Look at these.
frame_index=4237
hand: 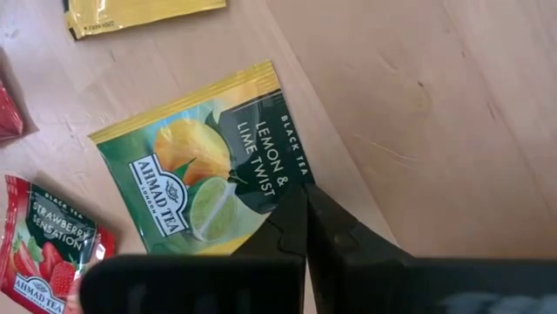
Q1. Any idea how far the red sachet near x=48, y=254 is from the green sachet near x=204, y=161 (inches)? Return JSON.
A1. {"result_in": 4.2}

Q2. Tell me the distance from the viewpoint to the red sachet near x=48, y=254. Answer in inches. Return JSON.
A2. {"result_in": 5.6}

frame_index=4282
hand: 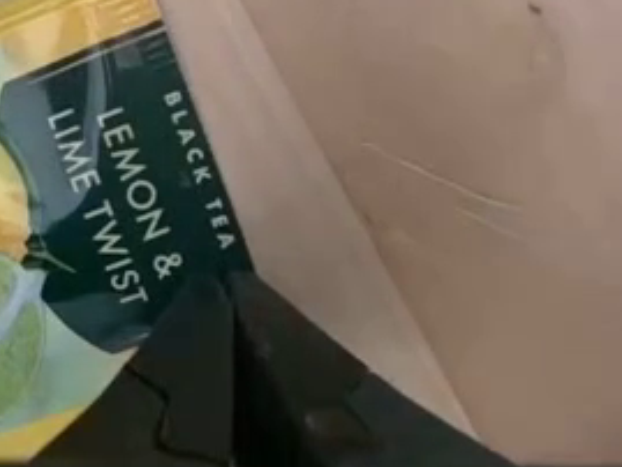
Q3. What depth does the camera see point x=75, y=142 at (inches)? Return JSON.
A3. {"result_in": 3.9}

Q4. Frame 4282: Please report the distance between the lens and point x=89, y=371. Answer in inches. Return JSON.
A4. {"result_in": 4.2}

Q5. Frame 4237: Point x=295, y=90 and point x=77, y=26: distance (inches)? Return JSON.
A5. {"result_in": 3.8}

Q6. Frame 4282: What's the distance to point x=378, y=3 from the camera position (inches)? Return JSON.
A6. {"result_in": 3.9}

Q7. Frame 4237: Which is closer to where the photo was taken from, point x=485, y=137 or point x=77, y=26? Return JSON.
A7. {"result": "point x=485, y=137"}

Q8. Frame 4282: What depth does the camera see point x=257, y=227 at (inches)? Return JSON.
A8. {"result_in": 4.2}

